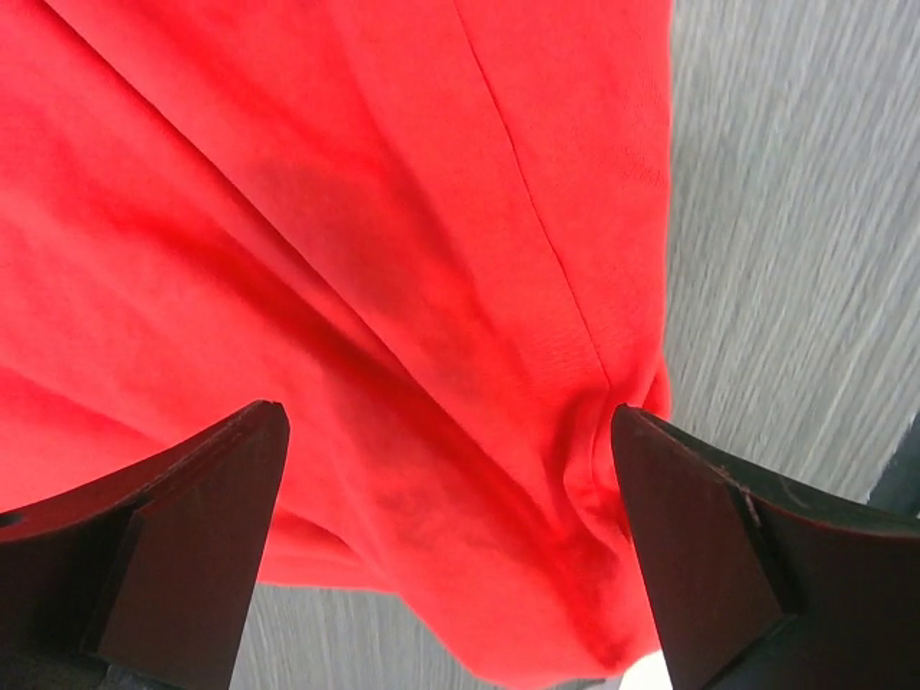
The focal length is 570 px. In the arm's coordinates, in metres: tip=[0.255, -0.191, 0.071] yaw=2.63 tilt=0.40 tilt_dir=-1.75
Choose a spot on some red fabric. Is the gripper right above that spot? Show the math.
Red fabric: pixel (378, 216)
Where the gripper would land: (468, 336)
Offset right in the image ≈ -0.028 m
Offset up in the image ≈ 0.039 m
Image right, in the arm's axes = (cos(yaw), sin(yaw)) = (cos(2.63), sin(2.63)) = (-0.872, 0.490)
Image up, in the arm's axes = (-sin(yaw), cos(yaw)) = (-0.490, -0.872)
Move = offset right · image right + offset up · image up = -0.028 · (-0.872, 0.490) + 0.039 · (-0.490, -0.872) = (0.005, -0.048) m
New position = tip + move = (0.255, -0.191) + (0.005, -0.048) = (0.260, -0.239) m
Length of the move = √(0.005² + (-0.048)²) = 0.048 m
Lined up (within 0.02 m)? 0.048 ≥ 0.02, so no
